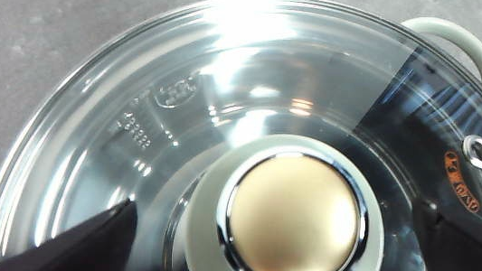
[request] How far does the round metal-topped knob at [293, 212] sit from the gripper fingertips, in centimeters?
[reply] 1.2 centimeters
